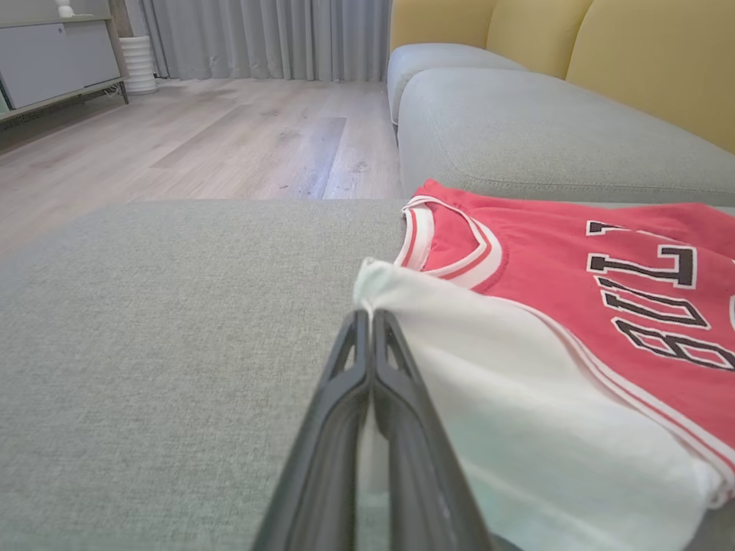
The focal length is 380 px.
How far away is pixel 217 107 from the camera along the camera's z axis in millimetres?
2412

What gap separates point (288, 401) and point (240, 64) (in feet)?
12.523

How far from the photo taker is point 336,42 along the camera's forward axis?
319.9cm

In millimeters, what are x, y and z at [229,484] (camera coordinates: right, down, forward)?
(-53, 81, 140)

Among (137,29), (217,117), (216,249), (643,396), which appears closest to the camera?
(643,396)

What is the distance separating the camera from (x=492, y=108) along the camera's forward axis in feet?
2.540

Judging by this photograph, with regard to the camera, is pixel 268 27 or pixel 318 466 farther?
pixel 268 27

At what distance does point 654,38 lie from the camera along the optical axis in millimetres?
940

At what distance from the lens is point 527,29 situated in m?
1.733

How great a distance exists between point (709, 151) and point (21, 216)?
5.730ft

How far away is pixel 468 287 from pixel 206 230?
8.84 inches

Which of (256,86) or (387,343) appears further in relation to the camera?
(256,86)

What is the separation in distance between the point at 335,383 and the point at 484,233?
20.8 centimetres

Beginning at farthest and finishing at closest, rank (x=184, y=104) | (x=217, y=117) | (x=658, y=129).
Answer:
(x=184, y=104) → (x=217, y=117) → (x=658, y=129)

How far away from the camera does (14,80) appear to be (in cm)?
162.6

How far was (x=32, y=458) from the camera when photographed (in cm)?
14.7

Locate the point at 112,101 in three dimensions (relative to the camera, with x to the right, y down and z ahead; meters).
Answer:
(-1.717, -1.177, 2.514)

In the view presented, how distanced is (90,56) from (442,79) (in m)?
2.148

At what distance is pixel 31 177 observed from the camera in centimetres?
141.0

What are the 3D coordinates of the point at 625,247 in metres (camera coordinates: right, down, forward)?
(0.164, -0.018, 0.235)

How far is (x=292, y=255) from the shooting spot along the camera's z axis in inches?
10.74

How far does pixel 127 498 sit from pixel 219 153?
5.671ft

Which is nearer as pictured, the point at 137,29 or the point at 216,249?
the point at 216,249
